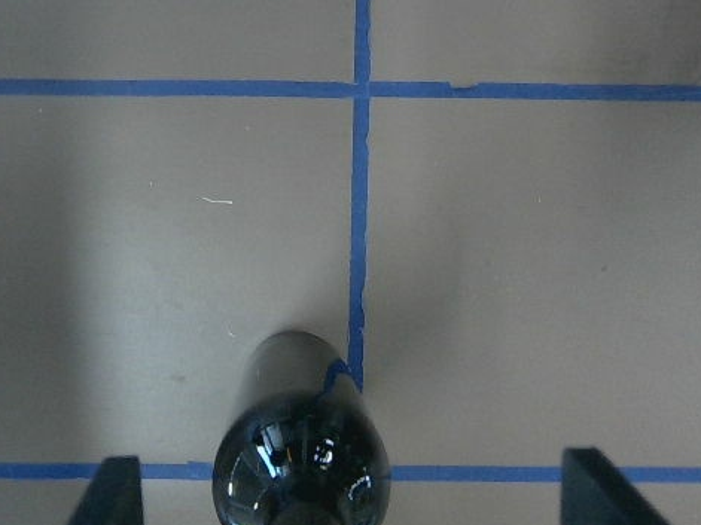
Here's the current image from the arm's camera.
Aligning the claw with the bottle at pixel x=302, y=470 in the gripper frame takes 0.010 metres to the left and 0.045 metres down.
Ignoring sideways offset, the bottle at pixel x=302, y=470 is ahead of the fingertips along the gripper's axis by 0.091 metres.
